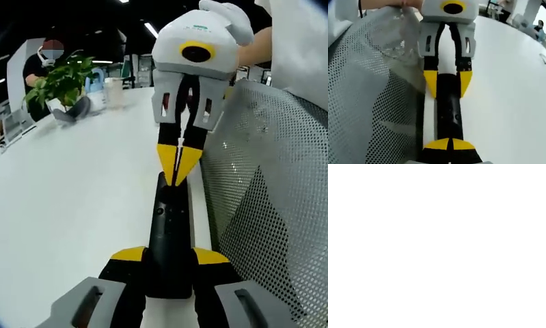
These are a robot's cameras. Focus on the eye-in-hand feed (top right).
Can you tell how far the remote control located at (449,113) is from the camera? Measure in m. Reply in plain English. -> Depth: 0.134 m.
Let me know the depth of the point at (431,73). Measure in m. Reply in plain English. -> Roughly 0.145 m.
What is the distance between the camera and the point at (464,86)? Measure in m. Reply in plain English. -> The point at (464,86) sits about 0.150 m away.
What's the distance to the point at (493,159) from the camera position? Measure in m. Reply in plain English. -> 0.098 m or so.
